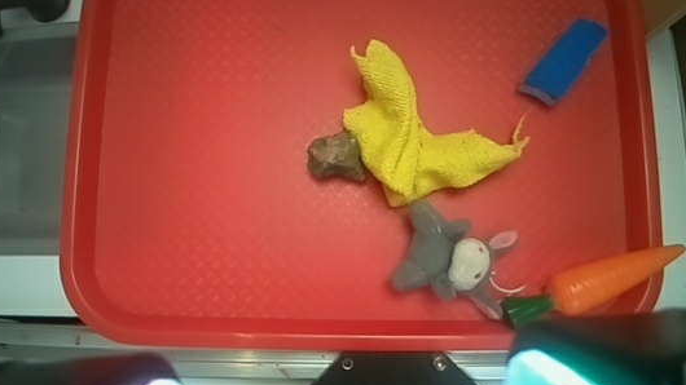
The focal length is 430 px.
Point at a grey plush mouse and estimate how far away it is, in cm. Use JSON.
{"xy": [453, 259], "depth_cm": 26.4}
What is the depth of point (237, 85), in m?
0.313
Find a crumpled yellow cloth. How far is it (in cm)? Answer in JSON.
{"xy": [414, 136], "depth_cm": 27.4}
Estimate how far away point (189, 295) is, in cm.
30.1
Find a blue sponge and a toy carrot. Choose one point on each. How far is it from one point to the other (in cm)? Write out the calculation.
Blue sponge: at (563, 60), depth ≈ 29.2 cm
Toy carrot: at (602, 282), depth ≈ 27.4 cm
Gap across the image ≈ 15.5 cm
Depth gap = 29.2 - 27.4 = 1.8 cm
Total distance = √(gap across the image² + depth gap²) = √(15.5² + 1.8²) = 15.6 cm
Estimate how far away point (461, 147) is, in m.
0.281
